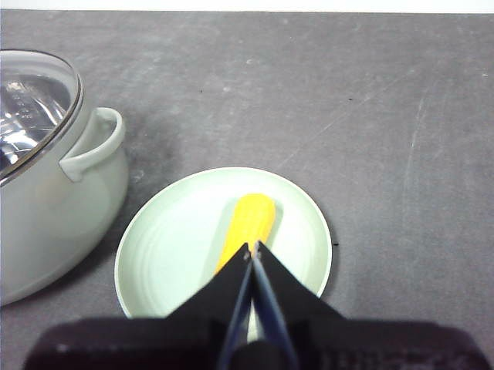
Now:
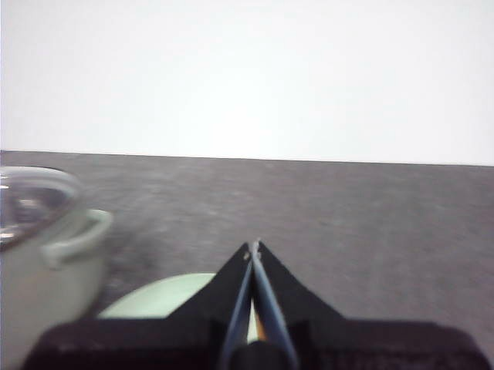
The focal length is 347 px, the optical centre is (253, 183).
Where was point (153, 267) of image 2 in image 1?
[174, 157]
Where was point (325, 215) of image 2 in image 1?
[353, 88]
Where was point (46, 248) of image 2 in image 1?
[64, 163]
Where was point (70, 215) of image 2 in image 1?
[79, 119]
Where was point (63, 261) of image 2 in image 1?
[84, 172]
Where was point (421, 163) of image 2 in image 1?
[464, 14]
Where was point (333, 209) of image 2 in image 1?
[362, 80]
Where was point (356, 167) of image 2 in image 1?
[389, 21]
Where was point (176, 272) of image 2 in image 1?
[198, 162]
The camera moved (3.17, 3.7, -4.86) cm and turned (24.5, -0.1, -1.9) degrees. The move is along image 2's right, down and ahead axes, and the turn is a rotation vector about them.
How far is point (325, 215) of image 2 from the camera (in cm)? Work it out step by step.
Match in image 1: (353, 88)
Lens distortion: small
Without the rotation = (353, 88) rotated by (-24.5, 0.1, 1.9) degrees = (352, 242)
Shift in x = 352 - 325 = 27 px
Pixels from centre = 352 - 253 = 99 px
Depth = (focal length · move right - pixels from centre · move ahead) / shift = (347 · 3.17 - 99 · (-4.86)) / 27 = (1099.99 - (-481.14)) / 27 = 1581.13 / 27 = 58.6 cm
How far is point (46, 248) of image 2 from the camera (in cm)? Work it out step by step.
Match in image 1: (64, 163)
Lens distortion: small
Without the rotation = (64, 163) rotated by (-24.5, 0.1, 1.9) degrees = (50, 311)
Shift in y = 311 - 248 = 63 px
Pixels from centre = 311 - 183 = 128 px
Depth = (focal length · move down - pixels from centre · move ahead) / shift = (347 · 3.7 - 128 · (-4.86)) / 63 = (1283.9 - (-622.08)) / 63 = 1905.98 / 63 = 30.3 cm
